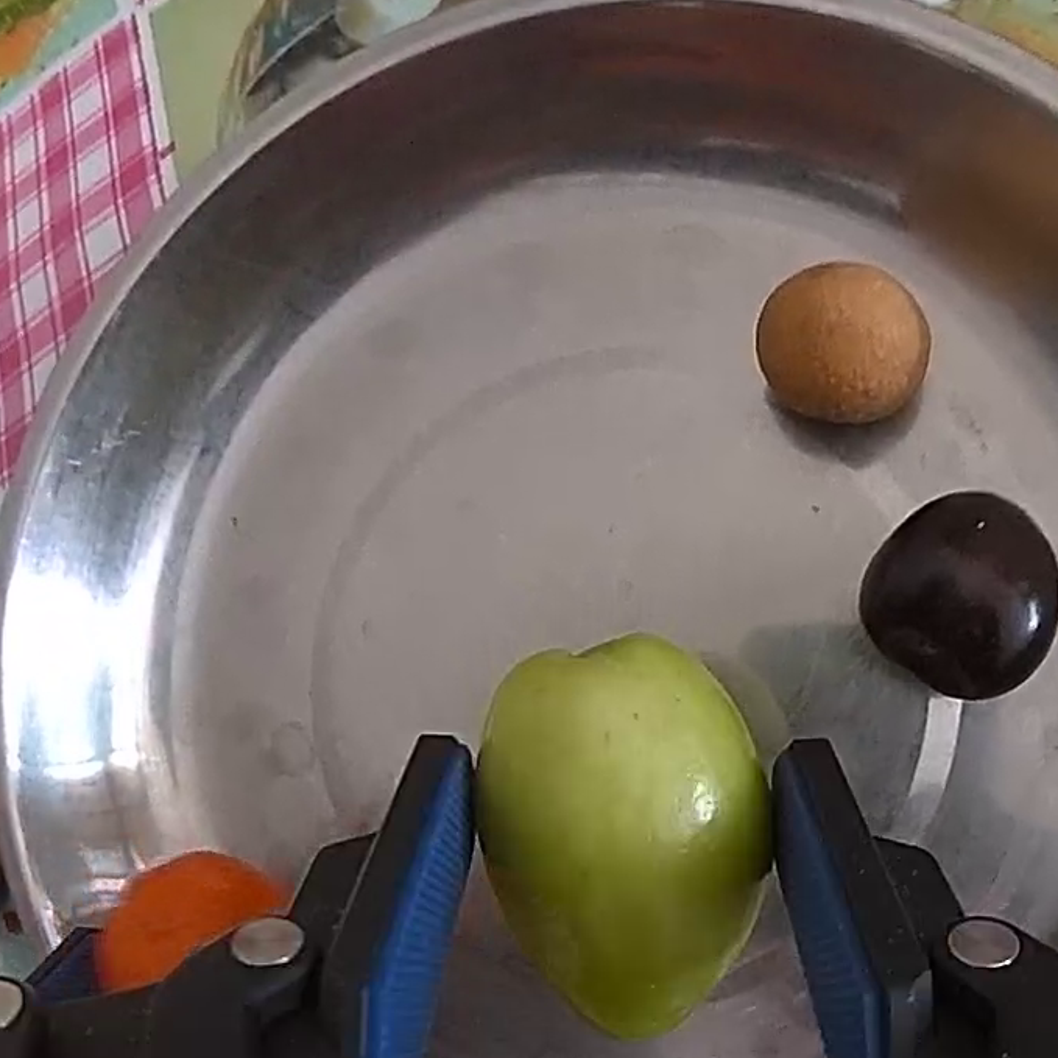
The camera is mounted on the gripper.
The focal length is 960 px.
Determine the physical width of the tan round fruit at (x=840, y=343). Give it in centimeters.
about 2.8 centimeters
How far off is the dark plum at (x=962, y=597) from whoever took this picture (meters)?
about 0.126 meters
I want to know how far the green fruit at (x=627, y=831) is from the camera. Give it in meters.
about 0.109 meters
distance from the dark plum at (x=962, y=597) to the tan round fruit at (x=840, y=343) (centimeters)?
about 4.2 centimeters
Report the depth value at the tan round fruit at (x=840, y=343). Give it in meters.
about 0.139 meters
